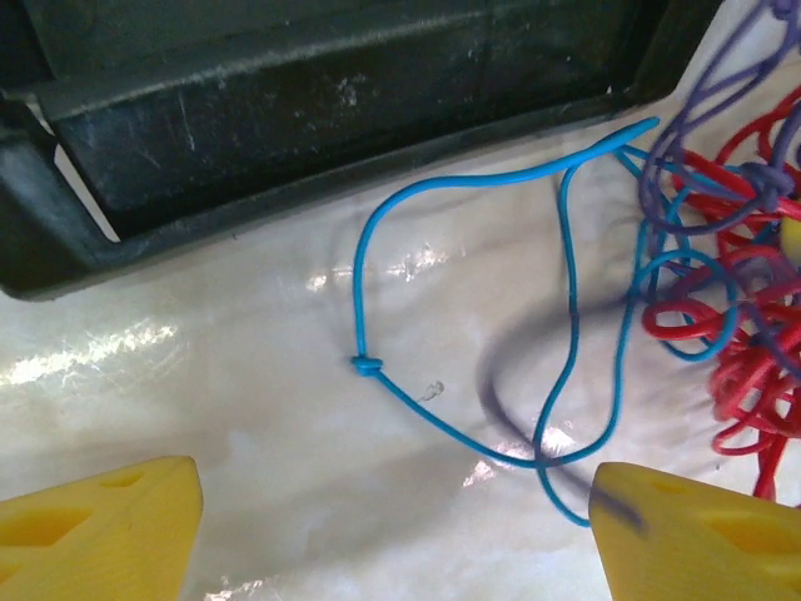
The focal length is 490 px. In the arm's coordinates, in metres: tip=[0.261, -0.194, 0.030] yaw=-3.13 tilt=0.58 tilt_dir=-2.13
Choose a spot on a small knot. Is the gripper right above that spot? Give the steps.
Small knot: pixel (368, 366)
Going straight down, the gripper lands at: (369, 458)
Offset right in the picture ≈ -0.001 m
Offset up in the picture ≈ 0.021 m
Picture right, in the arm's axes = (cos(yaw), sin(yaw)) = (cos(-3.13), sin(-3.13)) = (-1.000, -0.012)
Picture up, in the arm's axes = (-sin(yaw), cos(yaw)) = (0.012, -1.000)
Move = offset right · picture right + offset up · picture up = -0.001 · (-1.000, -0.012) + 0.021 · (0.012, -1.000) = (0.001, -0.021) m
Target = tip + move = (0.261, -0.194) + (0.001, -0.021) = (0.262, -0.215) m
Length of the move = √(0.001² + (-0.021)²) = 0.021 m
Lined up (within 0.02 m)? 0.021 ≥ 0.02, so no
